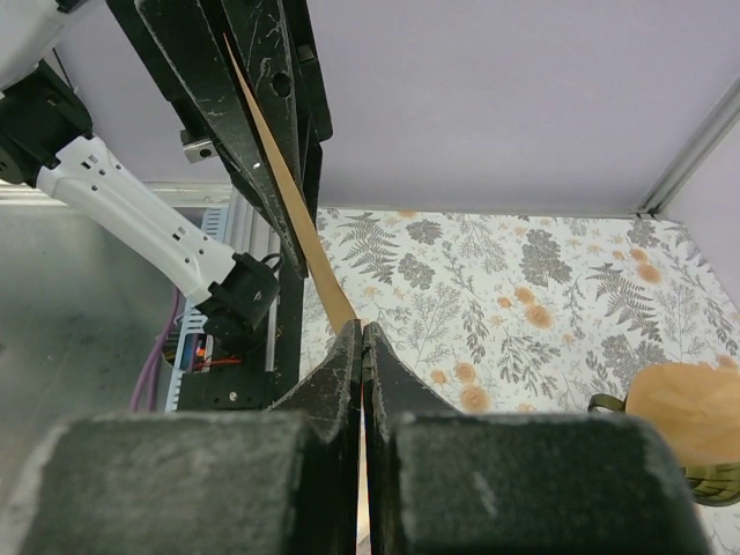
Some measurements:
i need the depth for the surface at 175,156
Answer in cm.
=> Looks like 74.5 centimetres.
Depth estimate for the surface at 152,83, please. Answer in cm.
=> The depth is 64.4 centimetres.
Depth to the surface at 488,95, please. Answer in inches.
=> The surface at 488,95 sits about 27.5 inches away.
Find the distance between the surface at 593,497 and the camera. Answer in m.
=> The depth is 0.030 metres.
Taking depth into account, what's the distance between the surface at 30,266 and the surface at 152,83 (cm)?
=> Straight line: 32.1 centimetres.
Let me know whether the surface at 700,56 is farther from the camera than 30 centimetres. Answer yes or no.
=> yes
